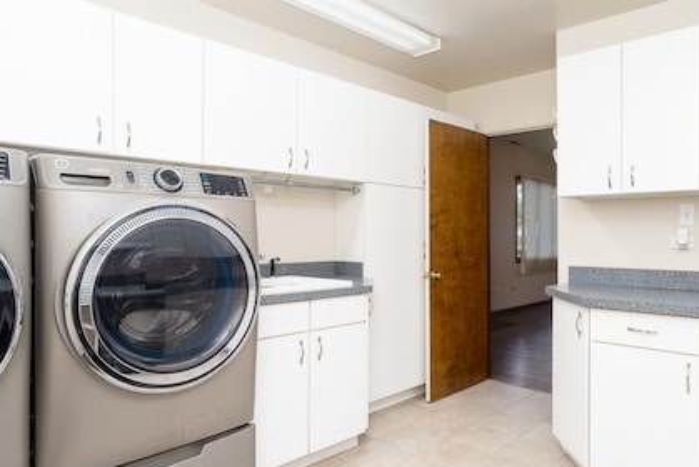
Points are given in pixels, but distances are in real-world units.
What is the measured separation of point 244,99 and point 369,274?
1.32 m

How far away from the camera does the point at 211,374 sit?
1842mm

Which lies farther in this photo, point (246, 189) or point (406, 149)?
point (406, 149)

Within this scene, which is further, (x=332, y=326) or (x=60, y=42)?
(x=332, y=326)

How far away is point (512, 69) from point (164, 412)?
11.0 ft

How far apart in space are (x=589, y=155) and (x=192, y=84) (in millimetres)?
2065

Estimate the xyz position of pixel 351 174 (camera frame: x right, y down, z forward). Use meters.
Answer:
(0.03, -0.37, 3.04)

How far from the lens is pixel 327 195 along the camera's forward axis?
3375mm

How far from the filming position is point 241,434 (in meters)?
1.95

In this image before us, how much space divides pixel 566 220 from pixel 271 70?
6.56 feet

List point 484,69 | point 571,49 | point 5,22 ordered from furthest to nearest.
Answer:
point 484,69 > point 571,49 > point 5,22

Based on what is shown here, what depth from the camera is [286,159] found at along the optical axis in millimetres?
2722

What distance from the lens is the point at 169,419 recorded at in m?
1.76

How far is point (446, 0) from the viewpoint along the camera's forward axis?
8.85 ft

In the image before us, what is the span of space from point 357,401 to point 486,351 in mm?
1620

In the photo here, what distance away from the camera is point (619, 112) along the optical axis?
234 centimetres

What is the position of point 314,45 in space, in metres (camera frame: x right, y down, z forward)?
(-0.22, -1.29, 3.40)

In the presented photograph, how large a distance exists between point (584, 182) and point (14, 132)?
8.50 ft

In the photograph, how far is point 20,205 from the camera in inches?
60.6

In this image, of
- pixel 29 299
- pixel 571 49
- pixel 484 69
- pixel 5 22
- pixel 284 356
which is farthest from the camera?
pixel 484 69

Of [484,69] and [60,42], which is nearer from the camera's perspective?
[60,42]

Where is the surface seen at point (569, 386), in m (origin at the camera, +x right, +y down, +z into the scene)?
(1.14, 0.79, 2.29)

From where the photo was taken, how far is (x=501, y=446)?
261 centimetres
